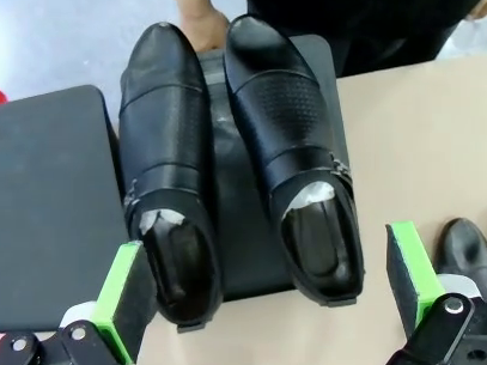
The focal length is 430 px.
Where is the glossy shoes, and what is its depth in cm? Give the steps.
Position in the image: (288, 150)
Edge pixels: (250, 17), (343, 304)
Size in pixels = √((343 - 250)² + (304 - 17)²) = 302 px
True size ≈ 26.4 cm
Distance from the camera = focal length · true size / size in pixels = 430 · 26.4 / 302 = 37.6 cm
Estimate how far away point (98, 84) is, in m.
1.485
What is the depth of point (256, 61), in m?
0.382
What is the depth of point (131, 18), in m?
1.556
